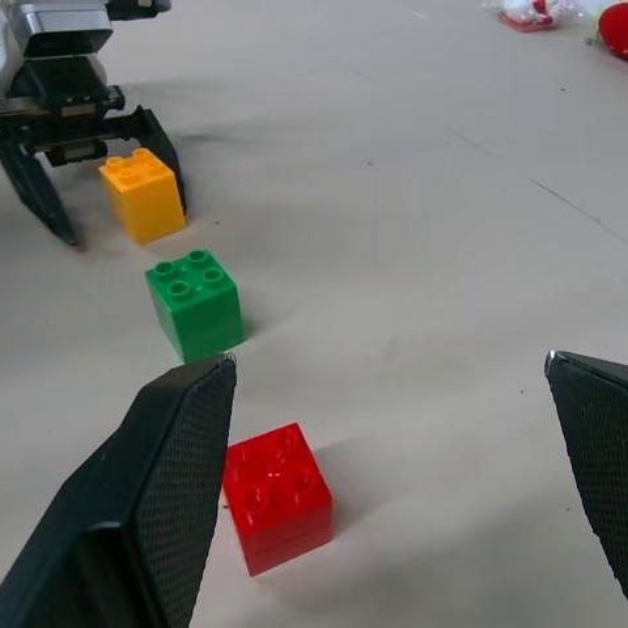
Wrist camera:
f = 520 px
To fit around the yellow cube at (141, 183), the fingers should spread thirty-eight millimetres.
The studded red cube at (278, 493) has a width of twenty-eight millimetres.
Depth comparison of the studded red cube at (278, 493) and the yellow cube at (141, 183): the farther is the yellow cube.
